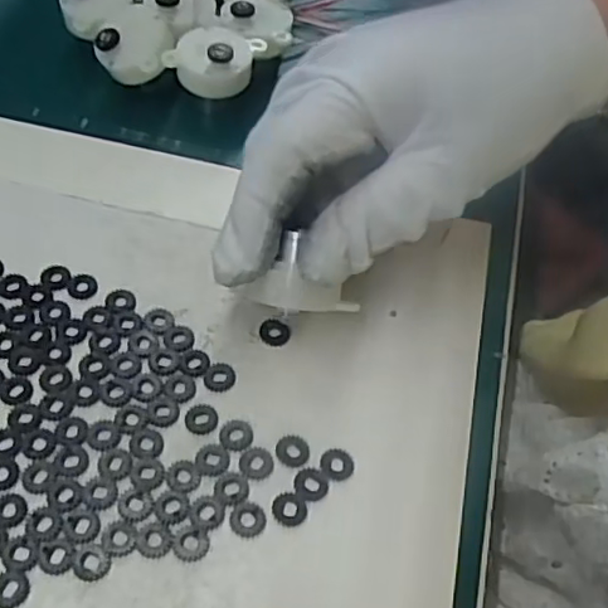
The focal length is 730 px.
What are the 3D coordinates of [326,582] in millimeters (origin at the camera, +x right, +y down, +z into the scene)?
(6, 80, 209)

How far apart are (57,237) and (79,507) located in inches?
4.30

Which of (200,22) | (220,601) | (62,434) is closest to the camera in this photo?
(220,601)

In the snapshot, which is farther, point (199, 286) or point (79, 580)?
point (199, 286)

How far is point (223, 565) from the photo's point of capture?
0.684 feet

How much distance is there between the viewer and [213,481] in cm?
22.3

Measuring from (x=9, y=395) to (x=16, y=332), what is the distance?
0.081 feet

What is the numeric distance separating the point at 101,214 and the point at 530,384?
226mm

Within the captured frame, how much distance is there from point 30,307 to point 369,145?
12.9 cm

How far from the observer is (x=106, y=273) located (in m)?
0.269

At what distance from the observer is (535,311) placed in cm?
104.6

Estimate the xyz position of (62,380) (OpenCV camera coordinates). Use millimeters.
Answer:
(-80, 26, 239)

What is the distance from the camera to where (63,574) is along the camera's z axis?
0.203 metres

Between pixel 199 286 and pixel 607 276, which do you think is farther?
pixel 607 276

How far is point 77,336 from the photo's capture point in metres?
0.250

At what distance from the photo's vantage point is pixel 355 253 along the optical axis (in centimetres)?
23.7

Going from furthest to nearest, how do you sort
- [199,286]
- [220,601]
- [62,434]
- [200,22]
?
1. [200,22]
2. [199,286]
3. [62,434]
4. [220,601]

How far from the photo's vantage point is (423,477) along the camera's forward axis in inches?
9.14

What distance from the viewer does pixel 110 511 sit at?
0.215 m

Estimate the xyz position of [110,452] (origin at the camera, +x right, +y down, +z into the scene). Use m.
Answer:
(-0.061, 0.047, 0.226)

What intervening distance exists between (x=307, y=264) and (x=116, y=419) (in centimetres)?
7.9

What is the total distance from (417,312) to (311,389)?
0.053m
